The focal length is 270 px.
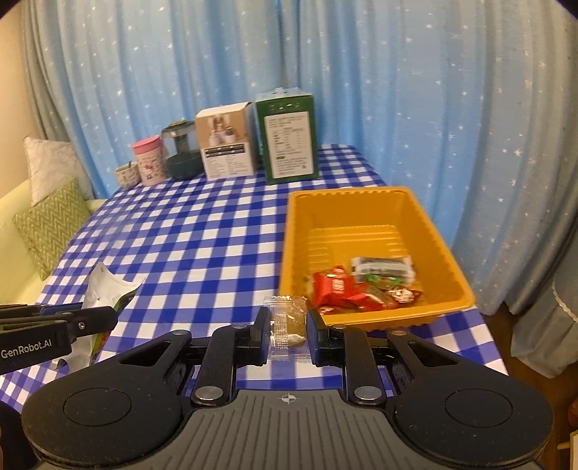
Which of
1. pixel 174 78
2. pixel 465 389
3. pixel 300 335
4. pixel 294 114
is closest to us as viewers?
pixel 465 389

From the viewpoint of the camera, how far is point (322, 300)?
317 millimetres

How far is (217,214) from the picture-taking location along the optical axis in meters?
0.552

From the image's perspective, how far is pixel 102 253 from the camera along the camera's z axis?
1.604 ft

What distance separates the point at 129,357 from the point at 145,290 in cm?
38.1

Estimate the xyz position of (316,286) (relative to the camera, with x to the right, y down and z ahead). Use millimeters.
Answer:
(35, 63, 331)

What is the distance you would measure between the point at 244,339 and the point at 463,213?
1.139 meters

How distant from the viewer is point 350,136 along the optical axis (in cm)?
87.4

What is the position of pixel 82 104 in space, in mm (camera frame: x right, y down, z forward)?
(-1039, -682, 957)

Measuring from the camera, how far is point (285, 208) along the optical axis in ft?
1.772

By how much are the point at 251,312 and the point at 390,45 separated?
0.828 metres

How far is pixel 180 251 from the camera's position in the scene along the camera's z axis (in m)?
0.468

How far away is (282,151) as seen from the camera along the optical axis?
594 mm

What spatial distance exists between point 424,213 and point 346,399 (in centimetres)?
38.0

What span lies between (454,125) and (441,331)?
0.786 metres

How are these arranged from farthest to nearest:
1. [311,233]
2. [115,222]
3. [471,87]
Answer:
[471,87], [115,222], [311,233]

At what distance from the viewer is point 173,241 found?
497mm

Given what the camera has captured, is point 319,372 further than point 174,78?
No

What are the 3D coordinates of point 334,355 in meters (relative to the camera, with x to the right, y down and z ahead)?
(0.016, 0.041, 0.086)

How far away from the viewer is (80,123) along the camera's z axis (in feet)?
3.426

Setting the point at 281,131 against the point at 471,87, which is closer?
the point at 281,131

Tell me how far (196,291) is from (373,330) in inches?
10.10

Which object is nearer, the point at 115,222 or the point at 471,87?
the point at 115,222
